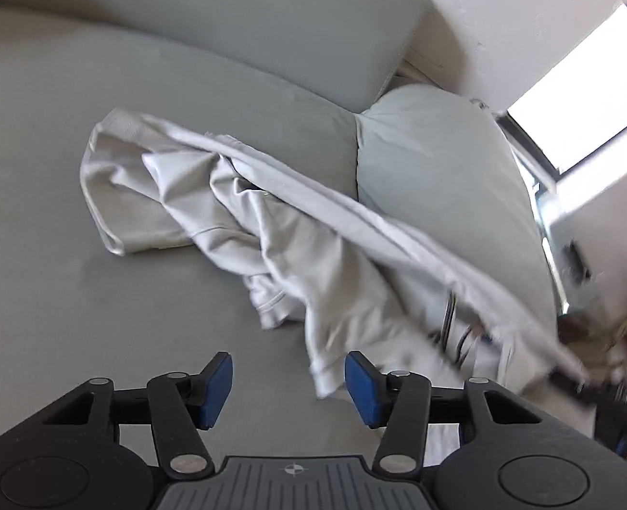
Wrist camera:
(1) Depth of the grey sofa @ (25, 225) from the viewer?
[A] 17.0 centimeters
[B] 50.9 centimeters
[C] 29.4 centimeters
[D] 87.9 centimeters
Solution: A
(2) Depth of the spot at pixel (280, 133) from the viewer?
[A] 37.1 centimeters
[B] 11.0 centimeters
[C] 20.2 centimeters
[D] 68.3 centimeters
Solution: A
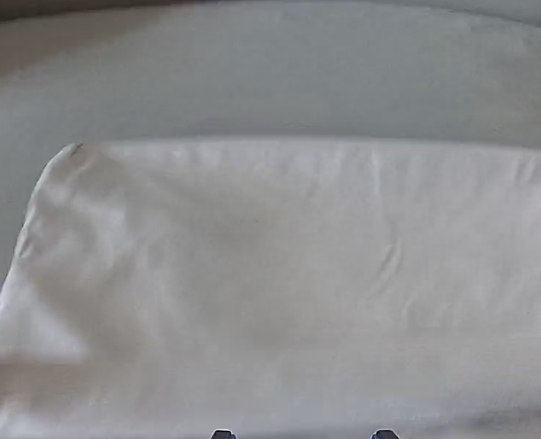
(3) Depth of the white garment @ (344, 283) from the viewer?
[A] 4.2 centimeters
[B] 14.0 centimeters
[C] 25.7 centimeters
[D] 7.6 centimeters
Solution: C
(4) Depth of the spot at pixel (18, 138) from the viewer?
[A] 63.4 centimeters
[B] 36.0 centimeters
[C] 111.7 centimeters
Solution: B
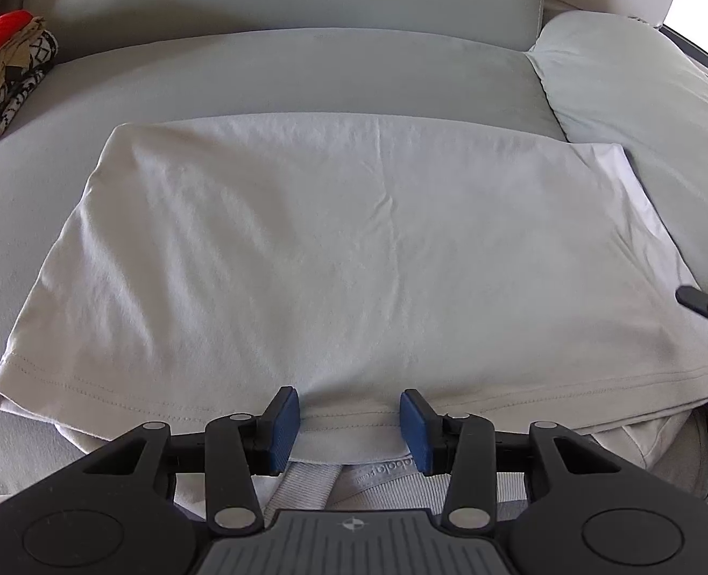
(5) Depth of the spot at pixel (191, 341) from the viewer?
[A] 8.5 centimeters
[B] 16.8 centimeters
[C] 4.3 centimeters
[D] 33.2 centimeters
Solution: B
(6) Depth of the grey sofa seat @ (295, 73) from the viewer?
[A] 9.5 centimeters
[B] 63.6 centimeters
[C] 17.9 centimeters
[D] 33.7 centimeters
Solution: D
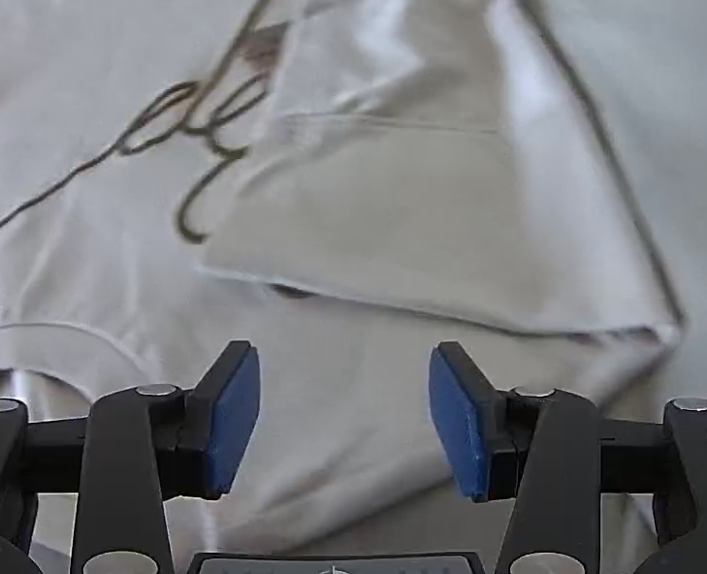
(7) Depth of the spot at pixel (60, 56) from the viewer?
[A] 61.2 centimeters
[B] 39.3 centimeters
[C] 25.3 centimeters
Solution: B
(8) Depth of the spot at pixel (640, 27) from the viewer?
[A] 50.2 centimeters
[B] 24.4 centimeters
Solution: B
